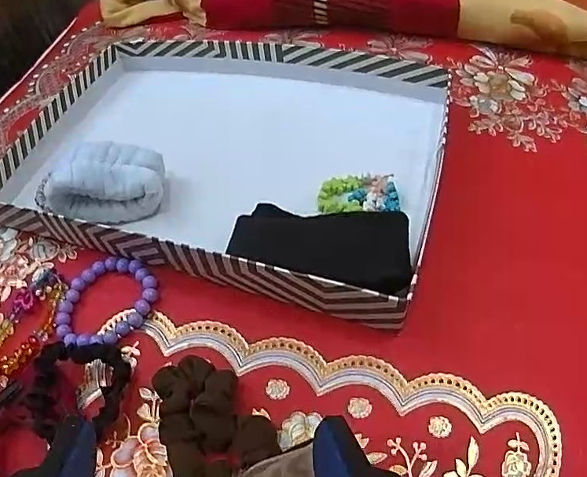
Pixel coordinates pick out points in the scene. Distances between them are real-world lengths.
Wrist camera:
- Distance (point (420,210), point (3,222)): 316mm
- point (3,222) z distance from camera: 339mm
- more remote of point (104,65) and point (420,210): point (104,65)
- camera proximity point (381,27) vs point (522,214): point (522,214)
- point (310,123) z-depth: 384mm
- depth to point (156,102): 426mm
